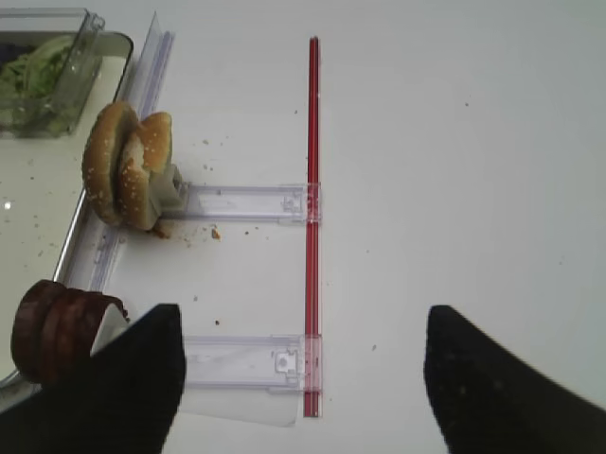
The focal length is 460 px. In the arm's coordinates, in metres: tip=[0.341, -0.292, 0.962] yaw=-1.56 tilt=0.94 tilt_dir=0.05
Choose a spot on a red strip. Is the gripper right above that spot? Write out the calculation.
Red strip: pixel (312, 330)
Where the gripper would land: (316, 438)
Error right in the image: about -0.002 m
Error up in the image: about 0.071 m
Image right, in the arm's axes = (cos(yaw), sin(yaw)) = (cos(-1.56), sin(-1.56)) = (0.011, -1.000)
Image up, in the arm's axes = (-sin(yaw), cos(yaw)) = (1.000, 0.011)
Move = error right * image right + error up * image up = -0.002 * (0.011, -1.000) + 0.071 * (1.000, 0.011) = (0.071, 0.003) m
Goal = tip + move = (0.341, -0.292) + (0.071, 0.003) = (0.412, -0.289) m
Distance to move = sqrt(0.071^2 + 0.003^2) = 0.071 m
Lined up (within 0.02 m)? 0.071 >= 0.02, so no
